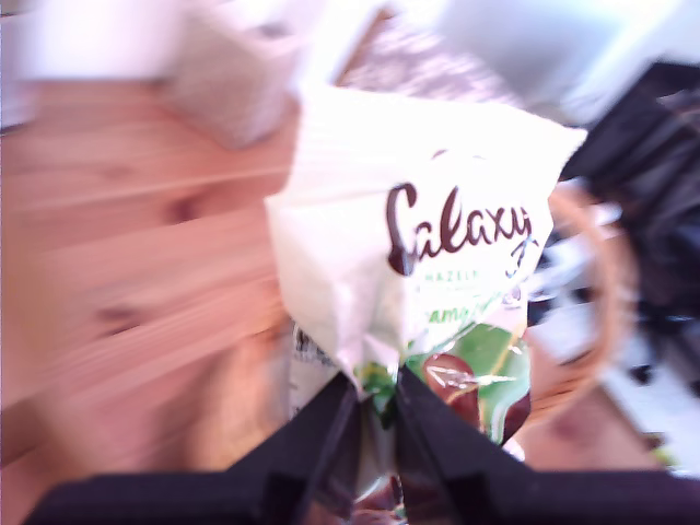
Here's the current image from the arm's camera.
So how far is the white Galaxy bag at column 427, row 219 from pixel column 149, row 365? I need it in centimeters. ~31.4 centimeters.
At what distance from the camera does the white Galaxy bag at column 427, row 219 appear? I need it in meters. ~0.116 meters.
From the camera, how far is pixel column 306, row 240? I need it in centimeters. ~10.6 centimeters.
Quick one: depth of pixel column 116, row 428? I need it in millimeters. ~328 millimeters.
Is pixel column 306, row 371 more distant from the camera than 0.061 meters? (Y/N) Y.
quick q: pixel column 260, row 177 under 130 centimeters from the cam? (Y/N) Y.
